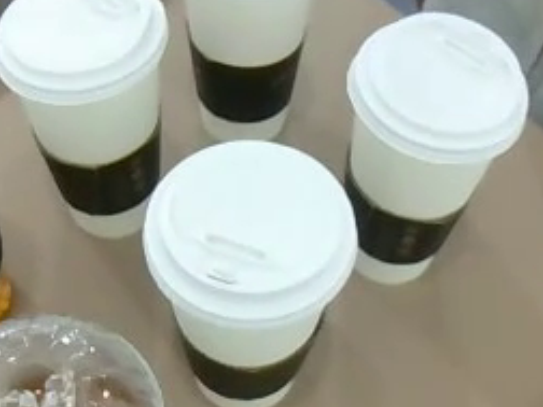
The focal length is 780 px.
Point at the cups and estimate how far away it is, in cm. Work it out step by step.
Position in the image: (248, 255)
Edges: (145, 217), (324, 312)
Size in pixels = sqrt((324 - 145)^2 + (312 - 217)^2) = 203 px
Real size: about 8.4 cm
Distance = focal length * real size / size in pixels = 780 * 8.4 / 203 = 32.3 cm
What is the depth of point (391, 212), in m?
0.420
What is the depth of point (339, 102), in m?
0.571
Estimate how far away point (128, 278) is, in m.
0.488
